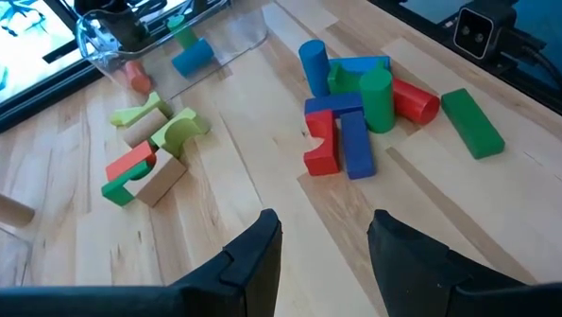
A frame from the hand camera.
Does the blue bar at <354, 143> sit sideways between the green bar at <472, 122> and the image's right edge? No
Sliding the camera sideways to centre the red cylinder at <415, 100>, which way should it move, right or left? Right
Cropping away the half of the image without the green bar at <472, 122>, which half would be kept, right or left? Right
